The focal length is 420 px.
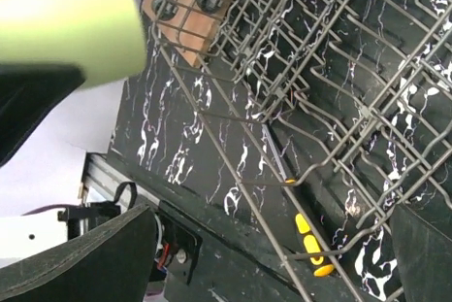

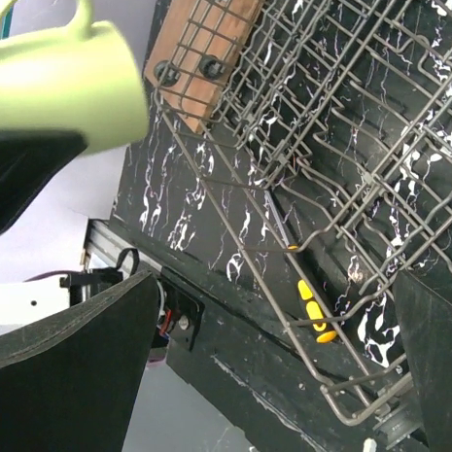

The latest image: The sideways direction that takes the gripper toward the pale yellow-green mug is left.
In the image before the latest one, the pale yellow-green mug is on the left.
